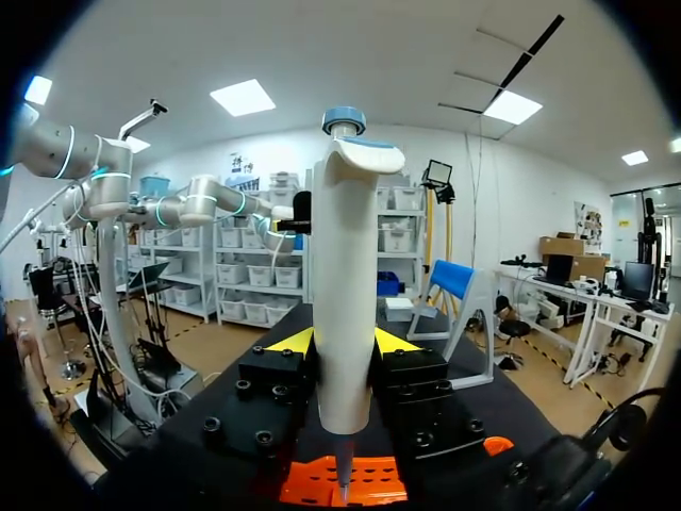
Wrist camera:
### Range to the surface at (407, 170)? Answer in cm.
263.8

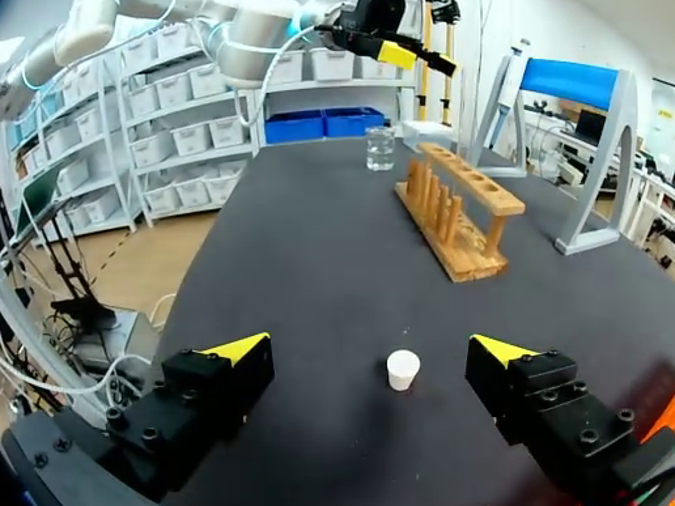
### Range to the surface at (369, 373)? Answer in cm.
19.1

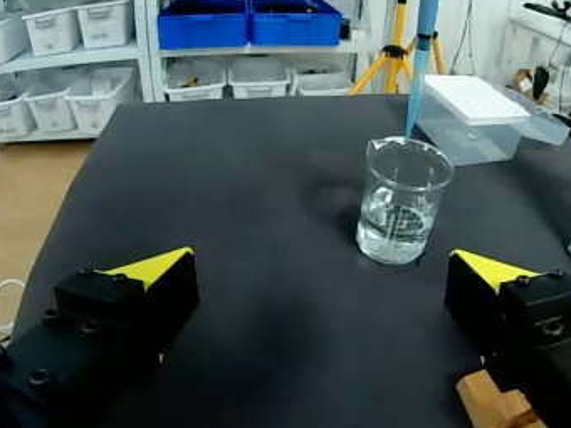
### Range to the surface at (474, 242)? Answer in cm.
28.4

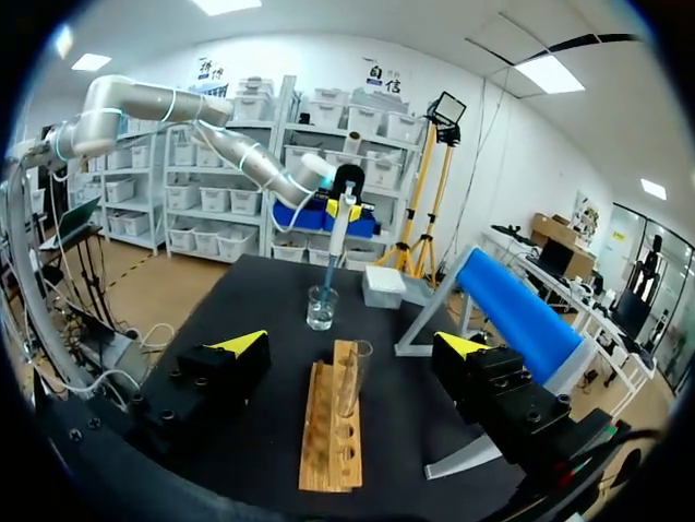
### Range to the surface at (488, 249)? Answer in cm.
256.6

